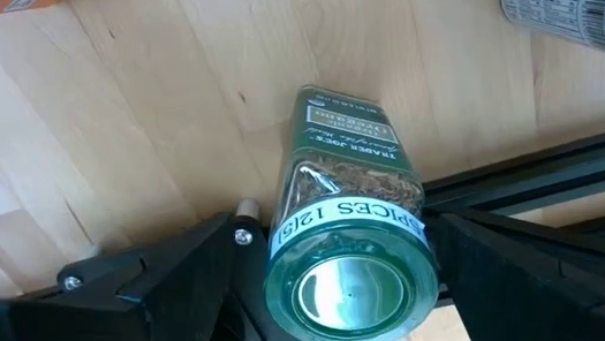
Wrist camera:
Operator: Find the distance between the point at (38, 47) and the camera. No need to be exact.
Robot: 17 cm
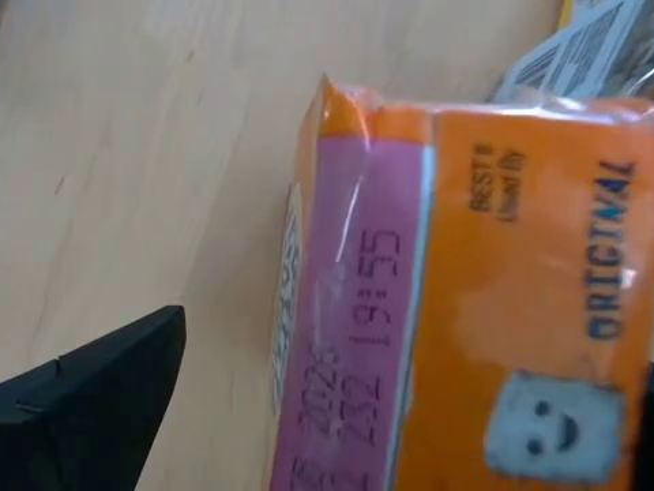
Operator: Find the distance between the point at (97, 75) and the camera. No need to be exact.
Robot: 16 cm
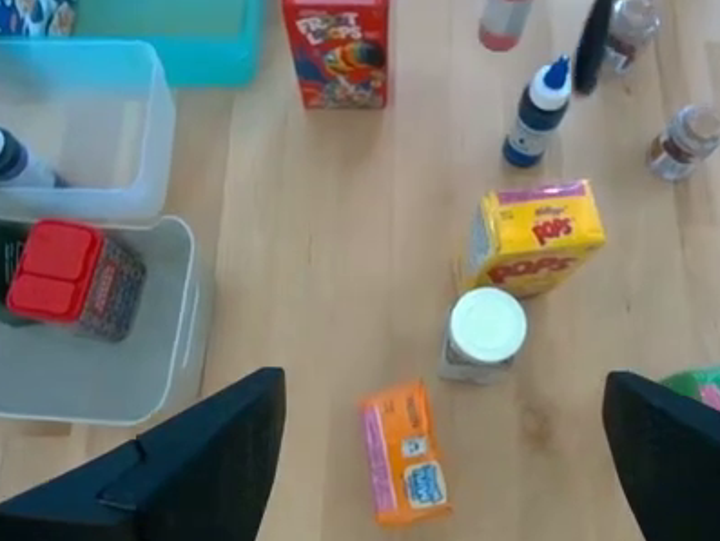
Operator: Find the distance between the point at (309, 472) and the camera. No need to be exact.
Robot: 42 cm
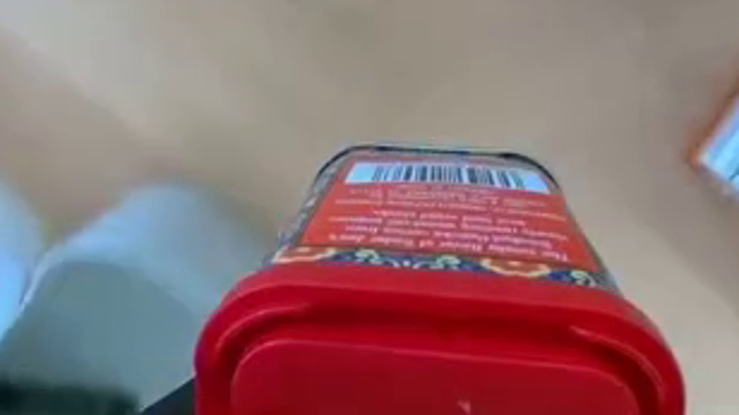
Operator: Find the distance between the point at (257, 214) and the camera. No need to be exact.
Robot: 28 cm
